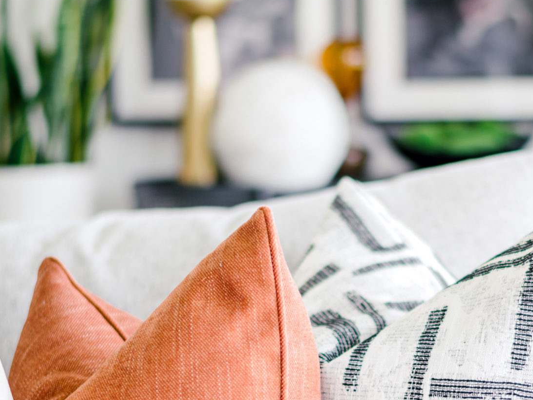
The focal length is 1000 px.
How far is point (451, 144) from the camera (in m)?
2.131
